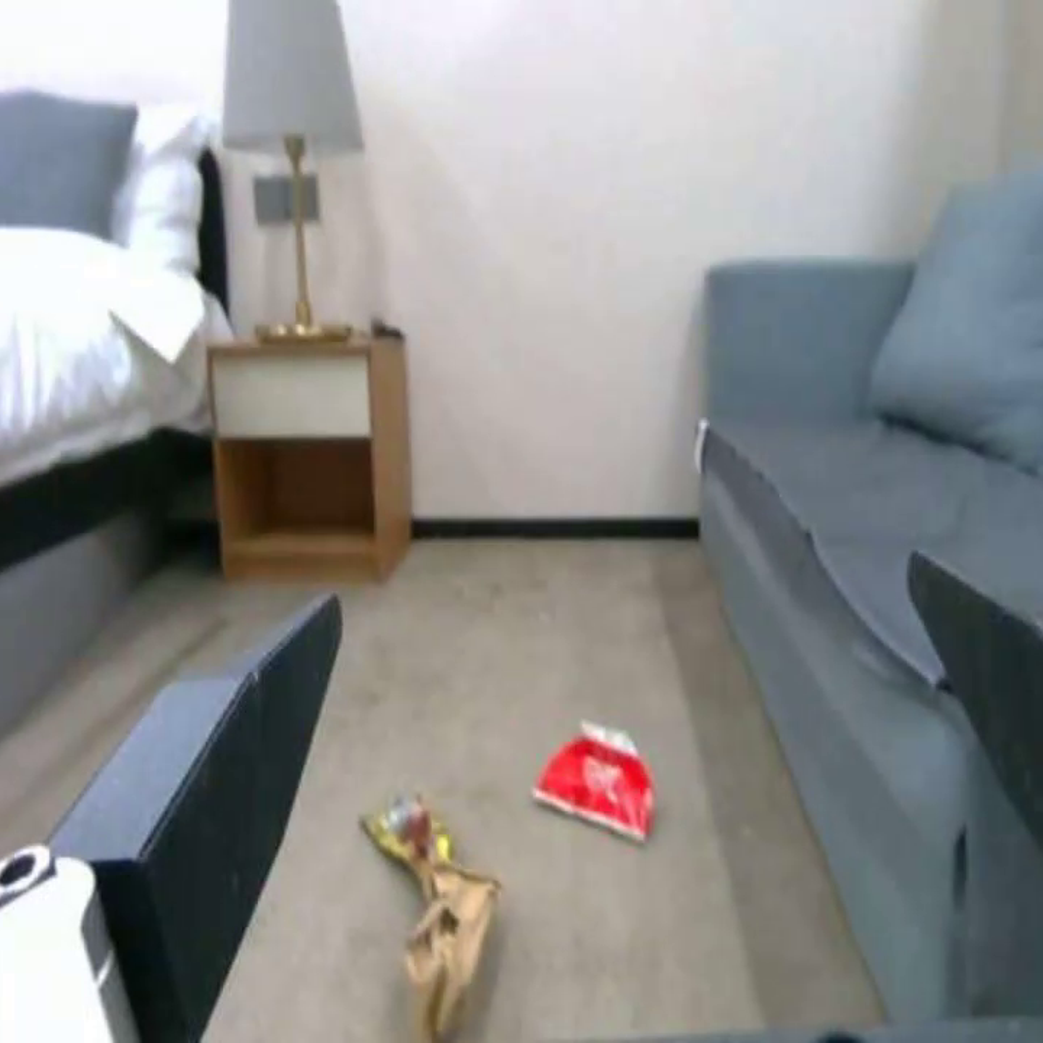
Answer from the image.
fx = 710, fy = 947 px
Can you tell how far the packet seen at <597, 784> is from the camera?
95.1 centimetres
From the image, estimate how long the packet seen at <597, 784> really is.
15.3 centimetres
